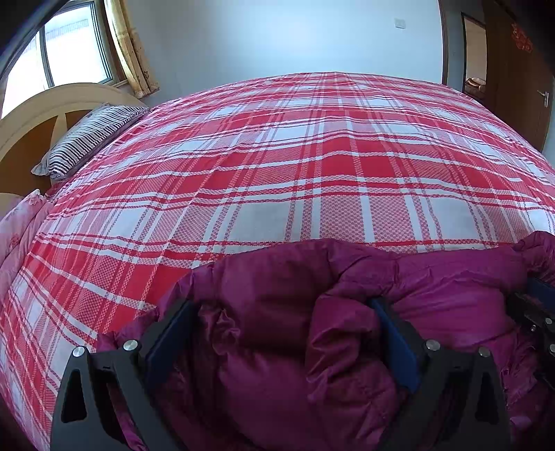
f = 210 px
What's the depth of the surface at <455, 178> in this frame? Answer in a sentence.

The depth is 6.6in.

What's the depth of the surface at <384, 78> in this frame? Answer in a sentence.

The depth is 24.1in.

What's the depth of the surface at <263, 255> in this frame? Answer in a sentence.

The depth is 4.6in.

What's the depth of the surface at <136, 133> in this frame? Answer in a sentence.

The depth is 20.8in.

